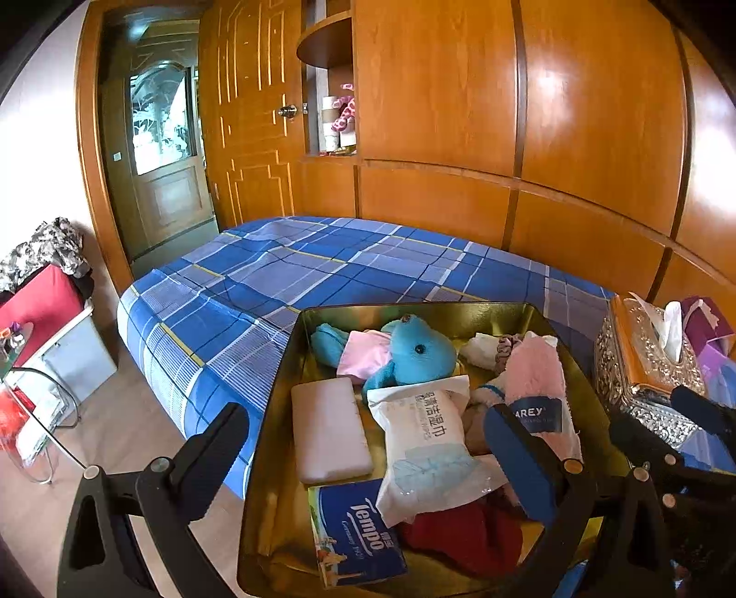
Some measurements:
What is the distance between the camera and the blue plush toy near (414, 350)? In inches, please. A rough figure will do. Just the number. 9
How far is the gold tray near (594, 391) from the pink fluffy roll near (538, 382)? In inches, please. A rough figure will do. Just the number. 3
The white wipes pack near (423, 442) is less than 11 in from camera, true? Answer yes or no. Yes.
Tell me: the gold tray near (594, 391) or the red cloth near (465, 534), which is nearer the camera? red cloth
